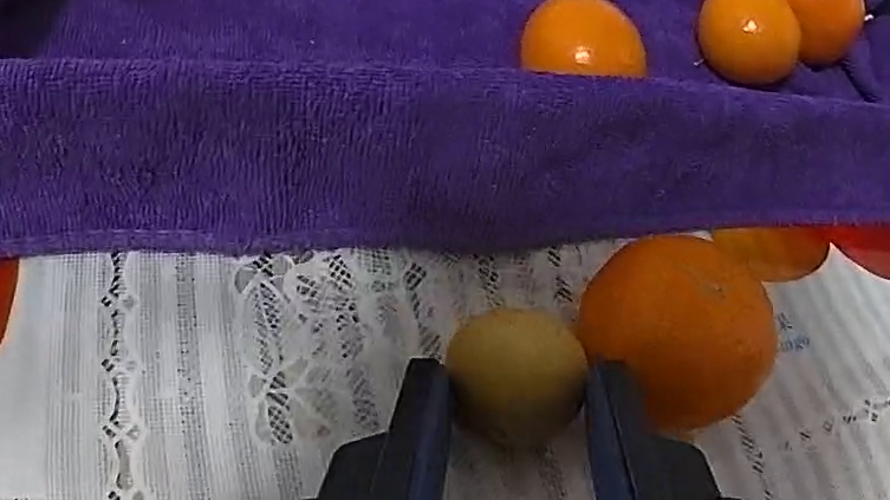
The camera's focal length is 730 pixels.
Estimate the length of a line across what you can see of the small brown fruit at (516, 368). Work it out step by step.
Real size ≈ 2.6 cm
Edges: (499, 307), (539, 444)
Apparent size = √((539 - 499)² + (444 - 307)²) = 143 px
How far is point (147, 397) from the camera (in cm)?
11.4
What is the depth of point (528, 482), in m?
0.13
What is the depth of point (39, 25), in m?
0.15
